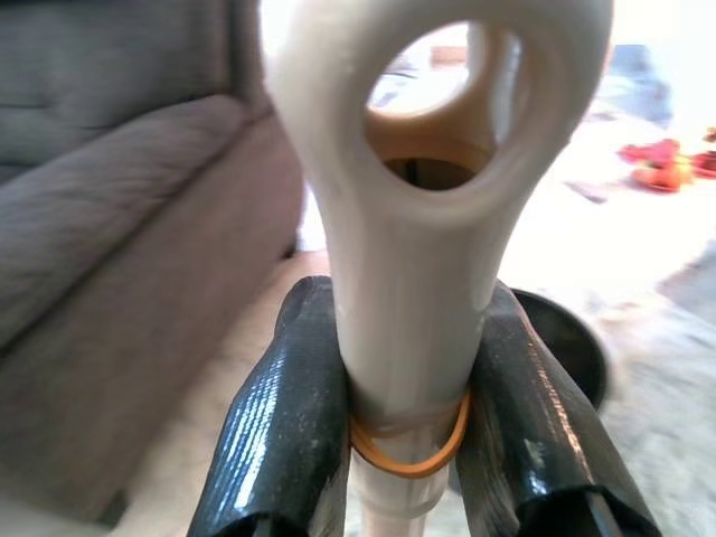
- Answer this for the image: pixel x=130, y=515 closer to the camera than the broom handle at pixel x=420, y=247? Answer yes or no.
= no
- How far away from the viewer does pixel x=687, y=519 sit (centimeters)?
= 70.8
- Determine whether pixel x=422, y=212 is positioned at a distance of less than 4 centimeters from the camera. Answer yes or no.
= no
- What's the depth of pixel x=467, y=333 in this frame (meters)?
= 0.060
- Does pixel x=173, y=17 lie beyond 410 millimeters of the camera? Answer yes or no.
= yes
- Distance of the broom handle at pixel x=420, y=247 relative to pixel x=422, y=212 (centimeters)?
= 0.5
